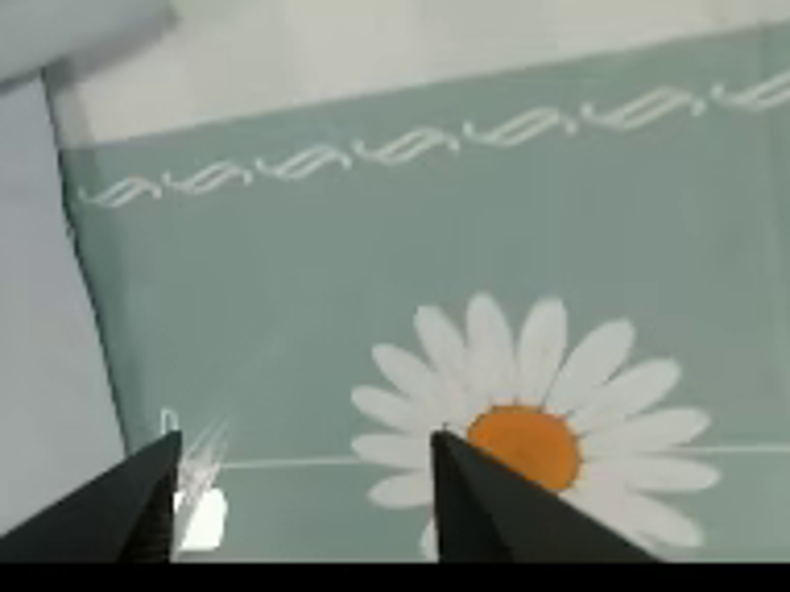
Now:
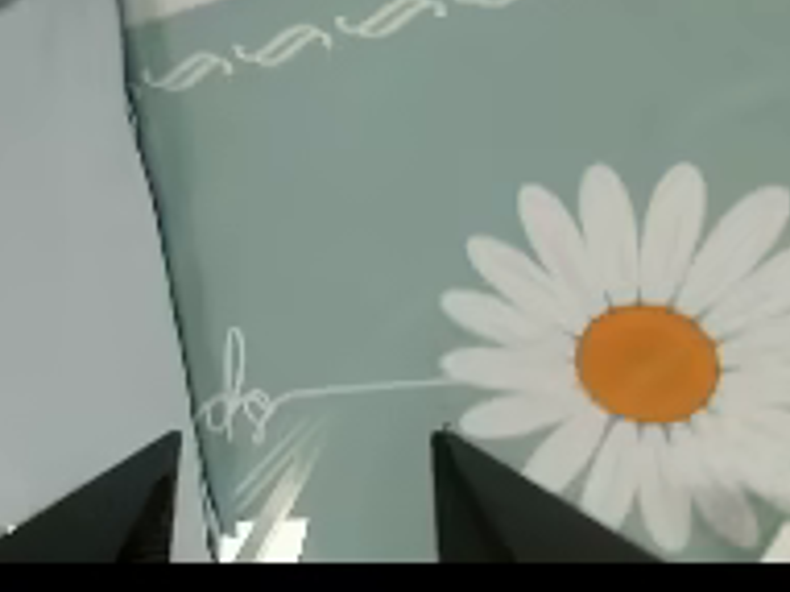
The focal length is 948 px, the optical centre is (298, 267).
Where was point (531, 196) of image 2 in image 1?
[426, 315]
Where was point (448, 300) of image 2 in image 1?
[356, 394]
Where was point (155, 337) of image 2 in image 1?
[95, 414]
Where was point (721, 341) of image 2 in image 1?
[583, 436]
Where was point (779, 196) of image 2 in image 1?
[627, 326]
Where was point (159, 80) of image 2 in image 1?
[93, 197]
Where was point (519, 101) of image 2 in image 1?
[415, 239]
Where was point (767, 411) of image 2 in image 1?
[617, 491]
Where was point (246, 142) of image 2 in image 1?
[175, 256]
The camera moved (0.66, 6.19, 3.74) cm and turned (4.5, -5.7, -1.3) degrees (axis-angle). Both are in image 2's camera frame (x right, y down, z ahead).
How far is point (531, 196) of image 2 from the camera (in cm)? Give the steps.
Same point in image 1: (426, 315)
Lens distortion: small
Corrected for the turn = (426, 315) rotated by (-4.5, 5.7, 1.3) degrees = (523, 396)
Parallax in y = 396 - 196 = 200 px
Pixels from centre = 396 - 267 = 129 px
Depth = (focal length * move down - pixels from centre * move ahead) / parallax = (948 * 6.19 - 129 * 3.74) / 200 = (5868.12 - 482.46) / 200 = 5385.66 / 200 = 26.9 cm
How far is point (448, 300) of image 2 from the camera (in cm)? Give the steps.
Same point in image 1: (356, 394)
Lens distortion: small
Corrected for the turn = (356, 394) rotated by (-4.5, 5.7, 1.3) degrees = (449, 475)
Parallax in y = 475 - 300 = 175 px
Pixels from centre = 475 - 267 = 208 px
Depth = (focal length * move down - pixels from centre * move ahead) / parallax = (948 * 6.19 - 208 * 3.74) / 175 = (5868.12 - 777.92) / 175 = 5090.2 / 175 = 29.1 cm
